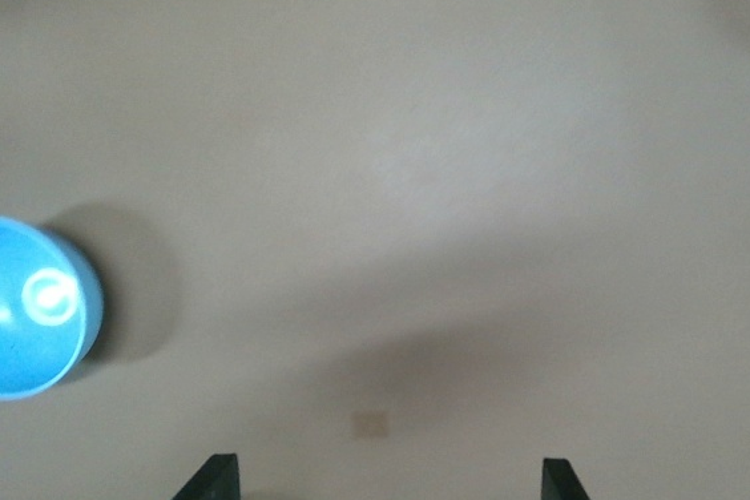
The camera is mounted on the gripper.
How much reach is still needed along the approach axis to get level with the blue bowl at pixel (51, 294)?
A. 53.0 centimetres
B. 26.2 centimetres
C. 18.5 centimetres
D. 37.3 centimetres
B
Q: in the tool frame, how should the end effector translate to align with the blue bowl?
A. 29.8 centimetres left; 1.8 centimetres up
B. 29.8 centimetres right; 1.8 centimetres up
A
